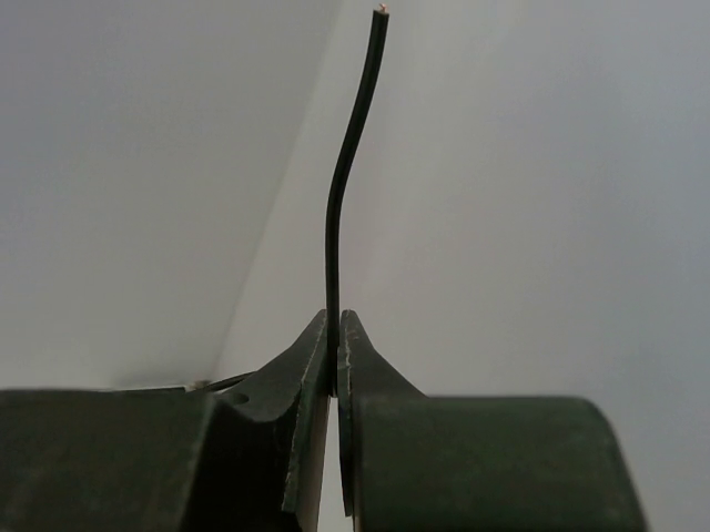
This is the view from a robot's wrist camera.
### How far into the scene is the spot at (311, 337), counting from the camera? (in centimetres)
11.4 cm

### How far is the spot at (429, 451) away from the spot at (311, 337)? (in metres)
0.084 m

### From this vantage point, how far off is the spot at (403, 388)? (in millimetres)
82 mm

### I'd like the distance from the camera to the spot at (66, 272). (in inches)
20.9 in

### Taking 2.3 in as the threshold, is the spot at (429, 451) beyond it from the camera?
no

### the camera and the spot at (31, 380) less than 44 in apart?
yes

